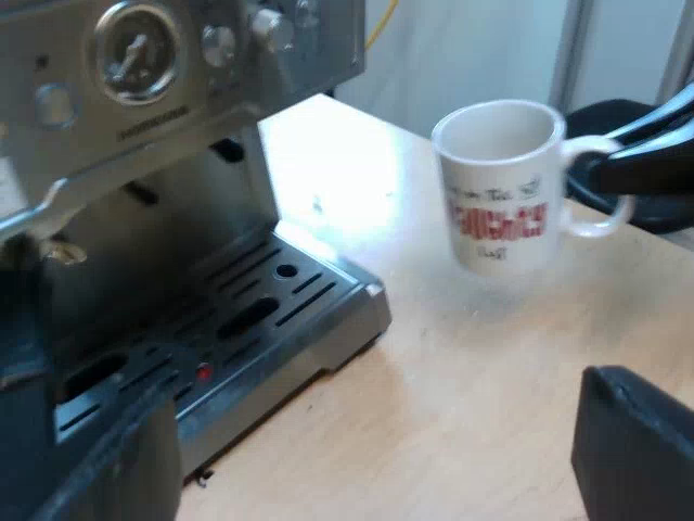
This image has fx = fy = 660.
> I want to know how far the white wall at (477, 43) is from the spot at pixel (621, 115). Tell me briefly.
Around 35.5 centimetres.
> Give the depth of the white mug at (501, 185) relative to the camera. Tell me briefly.
It's about 39.8 centimetres away.
> What's the range from the camera to the wooden table at (455, 391)? Tell me briefly.
Close to 50.9 centimetres.
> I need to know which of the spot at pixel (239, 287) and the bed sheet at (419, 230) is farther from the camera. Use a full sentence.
I'd need a view that shows the bed sheet, and this one doesn't.
> Point to a round pressure gauge, then give the depth in cm.
(136, 49), 28.4 centimetres
